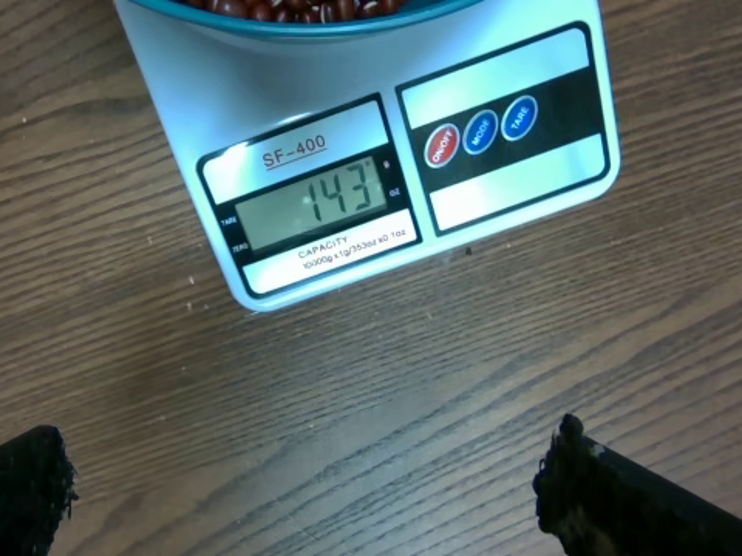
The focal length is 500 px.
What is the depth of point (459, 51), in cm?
16.9
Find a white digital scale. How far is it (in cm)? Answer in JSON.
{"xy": [415, 170], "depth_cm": 18.0}
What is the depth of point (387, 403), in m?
0.216
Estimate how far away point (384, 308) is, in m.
0.208
